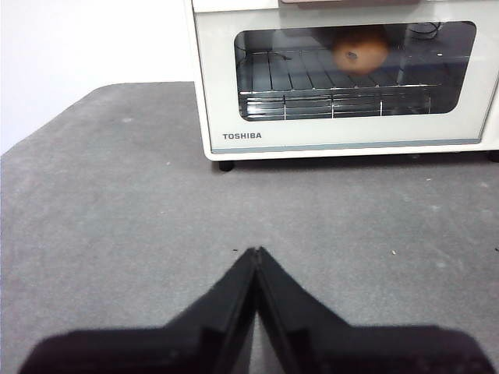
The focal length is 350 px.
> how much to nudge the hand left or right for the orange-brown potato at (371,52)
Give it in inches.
4.2 inches right
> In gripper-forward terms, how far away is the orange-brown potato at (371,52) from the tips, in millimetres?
Around 252 millimetres
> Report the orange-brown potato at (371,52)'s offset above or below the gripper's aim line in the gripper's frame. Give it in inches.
2.9 inches up
